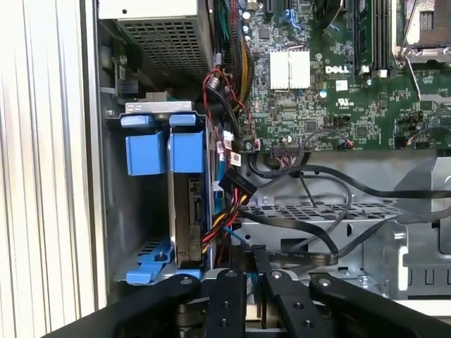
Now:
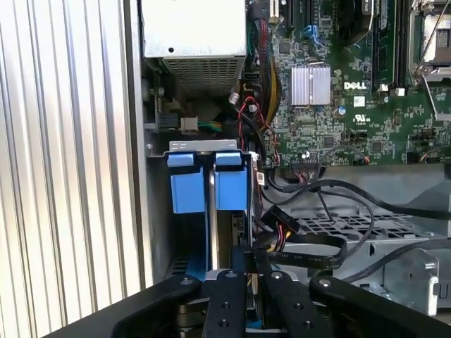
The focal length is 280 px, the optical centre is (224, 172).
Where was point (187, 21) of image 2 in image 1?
out of view
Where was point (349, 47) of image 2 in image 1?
[329, 30]
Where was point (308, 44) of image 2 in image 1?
[288, 29]
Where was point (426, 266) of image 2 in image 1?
[395, 236]
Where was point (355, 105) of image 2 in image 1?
[337, 89]
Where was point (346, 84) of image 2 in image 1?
[327, 68]
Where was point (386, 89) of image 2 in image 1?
[367, 70]
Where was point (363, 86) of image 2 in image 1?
[346, 70]
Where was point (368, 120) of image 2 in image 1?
[352, 104]
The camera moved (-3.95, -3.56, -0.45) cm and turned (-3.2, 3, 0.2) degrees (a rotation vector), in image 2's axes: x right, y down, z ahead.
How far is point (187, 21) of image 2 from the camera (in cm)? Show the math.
Match in image 1: out of view, so can't triangulate
Estimated depth ~ 16.7 cm
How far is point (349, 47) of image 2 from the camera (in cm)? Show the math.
Match in image 1: (329, 30)
Lens distortion: small
With the camera's turn undone = (329, 30) rotated by (3.2, -3, -0.2) degrees = (315, 12)
Parallax in y = 12 - 47 = -35 px
Pixels from centre = 12 - 172 = -160 px
Depth = (focal length * move down - pixels from centre * move ahead) / parallax = (280 * (-3.56) - (-160) * (-0.45)) / (-35) = (-996.8 - 72) / (-35) = -1068.8 / (-35) = 30.5 cm
